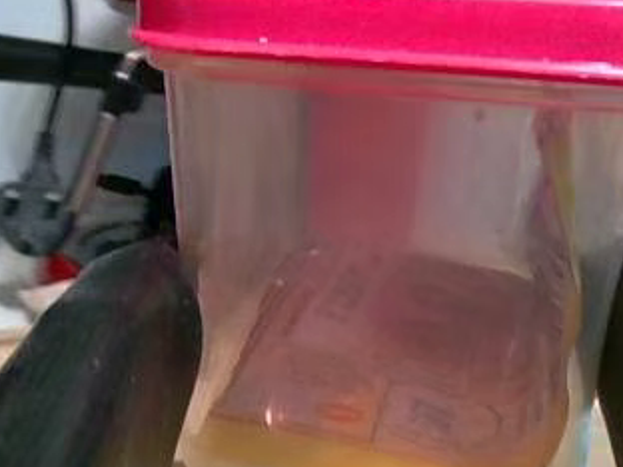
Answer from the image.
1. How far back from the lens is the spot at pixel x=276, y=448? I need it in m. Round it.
approx. 0.11 m
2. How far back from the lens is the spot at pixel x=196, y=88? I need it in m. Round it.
approx. 0.09 m
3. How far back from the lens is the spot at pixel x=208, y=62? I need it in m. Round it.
approx. 0.08 m
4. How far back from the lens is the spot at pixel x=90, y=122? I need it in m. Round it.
approx. 0.45 m
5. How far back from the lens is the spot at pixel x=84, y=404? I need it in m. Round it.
approx. 0.06 m
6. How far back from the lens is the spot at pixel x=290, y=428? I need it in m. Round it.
approx. 0.11 m
